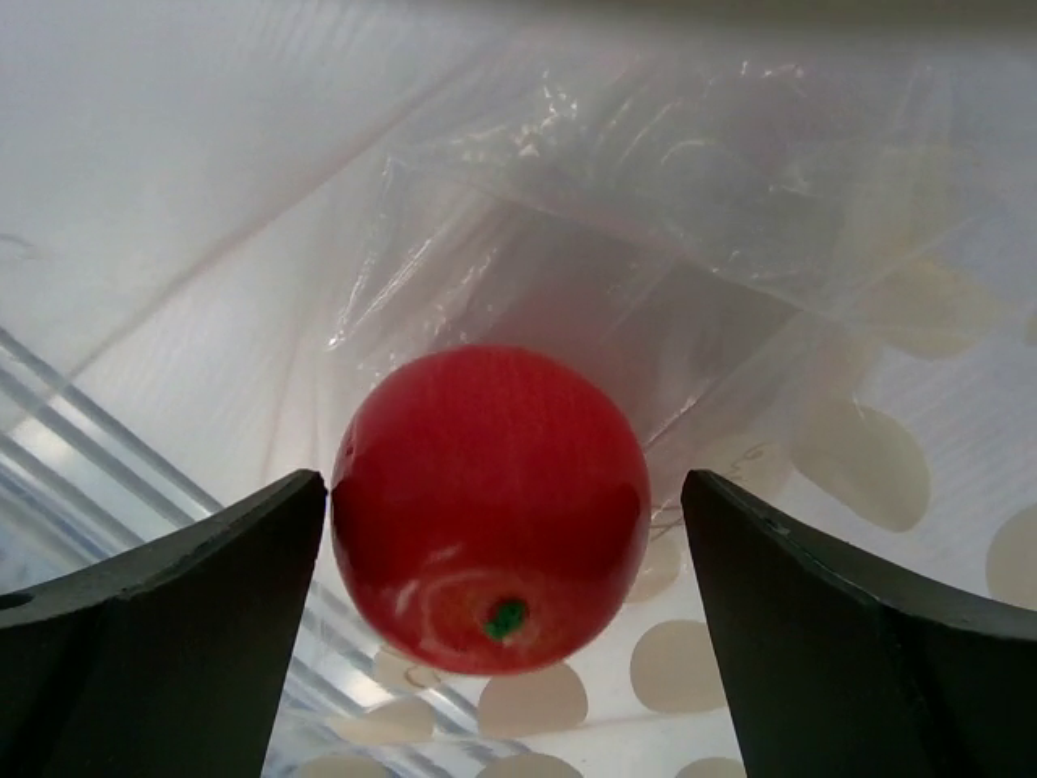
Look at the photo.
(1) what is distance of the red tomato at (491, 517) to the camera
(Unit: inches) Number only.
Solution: 4.8
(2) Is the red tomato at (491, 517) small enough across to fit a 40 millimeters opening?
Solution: no
